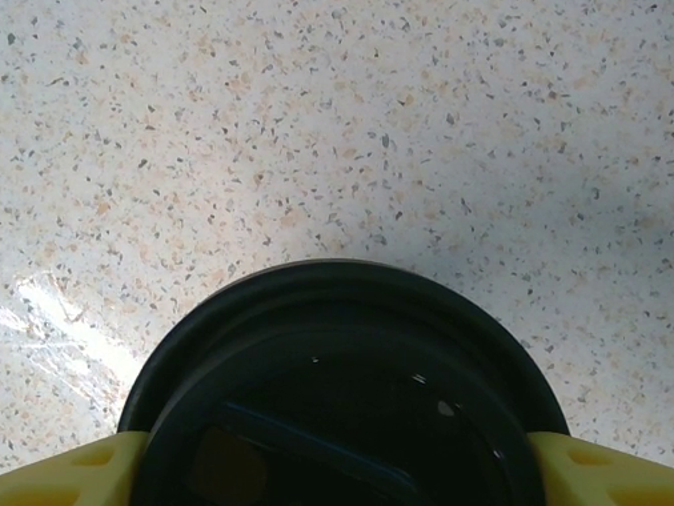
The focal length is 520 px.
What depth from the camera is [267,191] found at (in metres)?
0.207

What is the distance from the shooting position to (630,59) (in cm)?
20.3

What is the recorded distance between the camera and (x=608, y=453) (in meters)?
0.080

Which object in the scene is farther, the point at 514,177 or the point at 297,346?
the point at 514,177

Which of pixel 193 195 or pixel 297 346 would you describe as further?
pixel 193 195

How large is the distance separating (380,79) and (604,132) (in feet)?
0.293

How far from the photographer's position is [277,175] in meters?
0.207

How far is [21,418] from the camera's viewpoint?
8.31 inches

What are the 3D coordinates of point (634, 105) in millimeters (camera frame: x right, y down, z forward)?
(115, -57, 203)

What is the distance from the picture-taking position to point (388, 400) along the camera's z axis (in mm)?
82

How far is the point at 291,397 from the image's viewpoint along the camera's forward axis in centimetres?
8.2

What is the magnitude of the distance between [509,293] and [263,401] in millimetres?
148

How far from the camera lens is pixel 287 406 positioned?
8.2 centimetres

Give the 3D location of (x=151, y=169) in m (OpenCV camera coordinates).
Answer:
(-0.074, -0.033, 0.208)

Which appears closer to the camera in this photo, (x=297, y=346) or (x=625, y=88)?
(x=297, y=346)

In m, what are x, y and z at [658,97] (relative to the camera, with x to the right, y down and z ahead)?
(0.125, -0.060, 0.203)

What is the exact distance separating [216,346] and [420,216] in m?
0.133

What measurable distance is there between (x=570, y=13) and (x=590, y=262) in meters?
0.097

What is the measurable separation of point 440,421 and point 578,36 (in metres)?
0.182

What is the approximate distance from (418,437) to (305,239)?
0.132 meters

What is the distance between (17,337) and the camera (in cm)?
21.1
